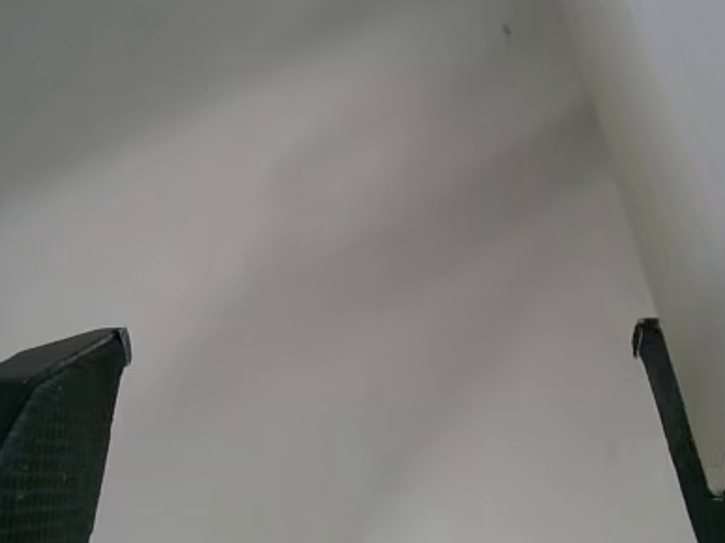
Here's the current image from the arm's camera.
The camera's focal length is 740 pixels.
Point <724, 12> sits 7.9cm from the camera.
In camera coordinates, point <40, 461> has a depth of 7.1cm.
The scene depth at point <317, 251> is 20.1cm.
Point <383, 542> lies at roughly 16.4cm from the camera.
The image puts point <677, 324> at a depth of 7.3cm.
